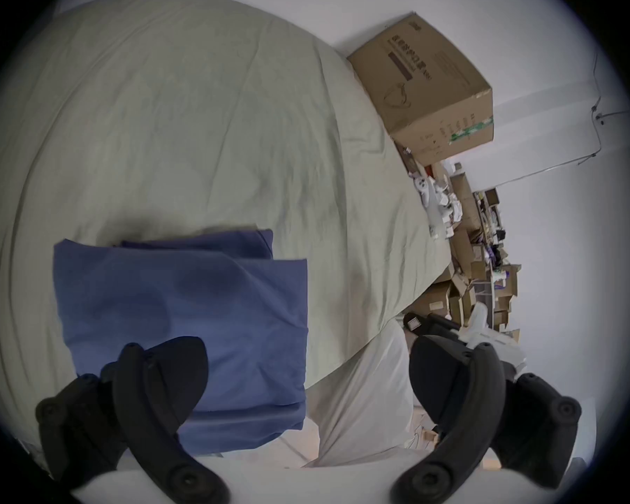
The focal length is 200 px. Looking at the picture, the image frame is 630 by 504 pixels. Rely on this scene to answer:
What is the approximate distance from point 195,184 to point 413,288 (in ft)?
1.808

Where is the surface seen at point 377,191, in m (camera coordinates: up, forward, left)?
(0.149, 0.462, -0.156)

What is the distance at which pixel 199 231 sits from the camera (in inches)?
7.23

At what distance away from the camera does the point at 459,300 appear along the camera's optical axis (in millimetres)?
1143

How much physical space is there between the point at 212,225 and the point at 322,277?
6.48 inches

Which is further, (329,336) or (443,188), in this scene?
(443,188)

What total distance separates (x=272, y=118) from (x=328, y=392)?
0.516 meters

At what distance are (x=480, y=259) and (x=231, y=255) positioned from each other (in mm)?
1853

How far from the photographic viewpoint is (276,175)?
262mm

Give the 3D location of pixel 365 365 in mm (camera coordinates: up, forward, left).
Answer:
(-217, 335, -98)

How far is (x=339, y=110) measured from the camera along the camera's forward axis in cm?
43.8

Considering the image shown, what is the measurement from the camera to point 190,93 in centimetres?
18.4

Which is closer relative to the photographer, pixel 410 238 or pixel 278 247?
pixel 278 247

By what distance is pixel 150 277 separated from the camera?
0.127 meters

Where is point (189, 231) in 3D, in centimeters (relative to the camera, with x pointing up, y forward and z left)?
(2.0, 17.5, 12.8)

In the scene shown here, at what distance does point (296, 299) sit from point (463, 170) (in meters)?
2.911

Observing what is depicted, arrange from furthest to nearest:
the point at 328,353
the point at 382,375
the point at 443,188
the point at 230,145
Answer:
the point at 443,188 > the point at 382,375 > the point at 328,353 > the point at 230,145

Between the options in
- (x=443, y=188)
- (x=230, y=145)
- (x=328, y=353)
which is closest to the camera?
(x=230, y=145)

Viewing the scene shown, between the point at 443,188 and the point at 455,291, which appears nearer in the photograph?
the point at 443,188

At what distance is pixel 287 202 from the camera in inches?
10.55

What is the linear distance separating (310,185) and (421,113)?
66.0 cm

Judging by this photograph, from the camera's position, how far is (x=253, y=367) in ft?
0.640

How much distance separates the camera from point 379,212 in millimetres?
444
